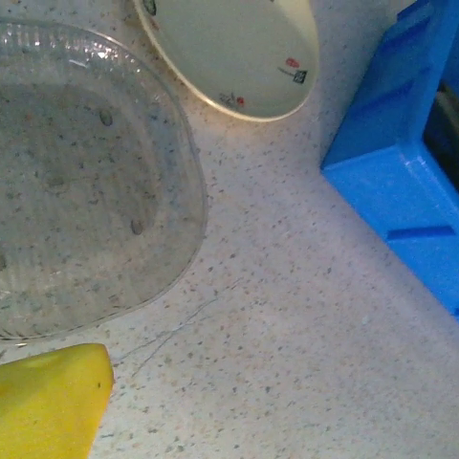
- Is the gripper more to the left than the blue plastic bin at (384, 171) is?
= yes
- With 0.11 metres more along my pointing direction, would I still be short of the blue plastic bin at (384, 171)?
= yes
